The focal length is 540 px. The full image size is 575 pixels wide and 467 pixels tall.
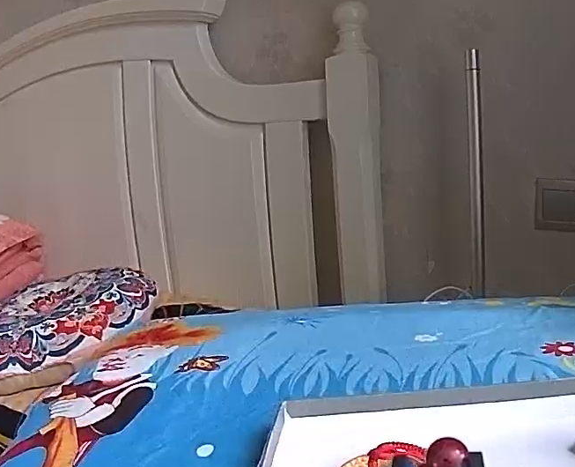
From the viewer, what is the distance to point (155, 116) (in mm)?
1070

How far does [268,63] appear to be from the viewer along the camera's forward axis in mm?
1008

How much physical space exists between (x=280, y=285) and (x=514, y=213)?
0.45m

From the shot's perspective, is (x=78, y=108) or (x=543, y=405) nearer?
(x=543, y=405)

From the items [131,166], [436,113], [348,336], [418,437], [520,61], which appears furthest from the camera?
[131,166]

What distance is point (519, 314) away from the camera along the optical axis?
0.53 m

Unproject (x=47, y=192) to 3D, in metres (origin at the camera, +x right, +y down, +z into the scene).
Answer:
(-0.592, -0.120, 1.237)

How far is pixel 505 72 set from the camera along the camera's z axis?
0.84 metres

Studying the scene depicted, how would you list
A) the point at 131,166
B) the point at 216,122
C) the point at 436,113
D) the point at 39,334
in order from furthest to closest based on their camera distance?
the point at 131,166, the point at 216,122, the point at 436,113, the point at 39,334

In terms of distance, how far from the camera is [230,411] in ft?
1.35

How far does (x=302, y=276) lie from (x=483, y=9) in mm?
575

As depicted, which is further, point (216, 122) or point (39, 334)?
point (216, 122)

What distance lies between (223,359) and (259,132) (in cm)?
56.5

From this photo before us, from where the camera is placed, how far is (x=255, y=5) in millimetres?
997

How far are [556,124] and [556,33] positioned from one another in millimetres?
161

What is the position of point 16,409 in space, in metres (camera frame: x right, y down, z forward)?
(-0.403, 0.219, 0.682)

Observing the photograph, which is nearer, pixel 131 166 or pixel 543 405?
pixel 543 405

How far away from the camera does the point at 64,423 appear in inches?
16.62

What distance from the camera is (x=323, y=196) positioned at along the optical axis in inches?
38.30

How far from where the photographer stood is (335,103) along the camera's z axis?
0.89 m

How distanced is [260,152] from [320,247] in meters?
0.21

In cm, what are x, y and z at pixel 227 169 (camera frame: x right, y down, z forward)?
(-11.6, -12.1, 102.4)

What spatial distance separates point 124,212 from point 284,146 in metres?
0.40
